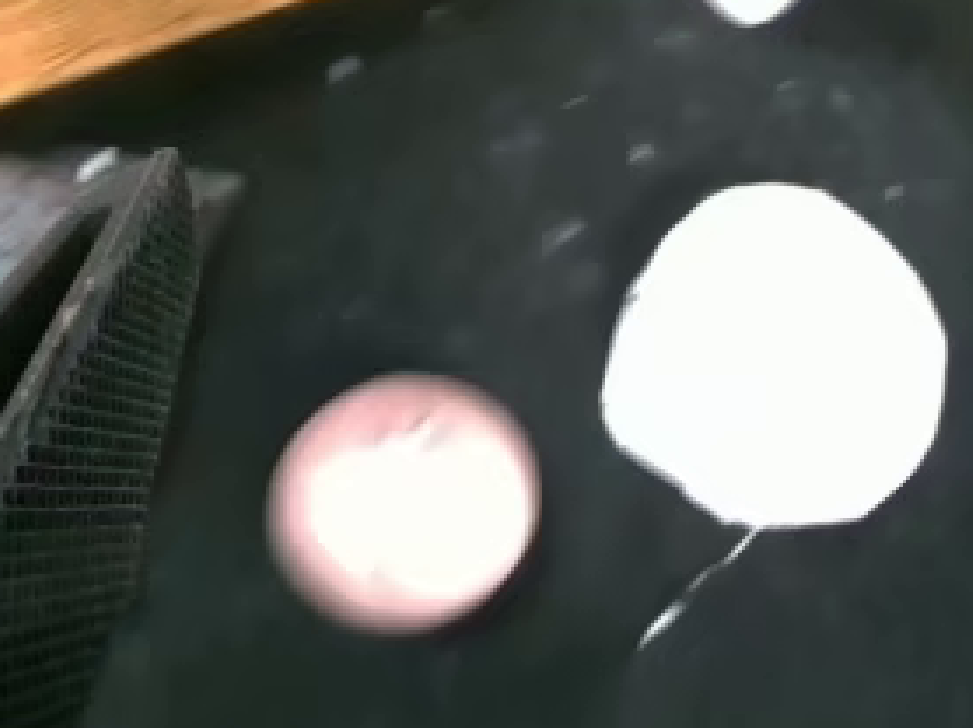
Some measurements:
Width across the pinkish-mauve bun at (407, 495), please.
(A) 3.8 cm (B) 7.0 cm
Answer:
B
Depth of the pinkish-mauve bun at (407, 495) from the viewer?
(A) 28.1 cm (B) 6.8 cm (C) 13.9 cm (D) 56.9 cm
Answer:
A
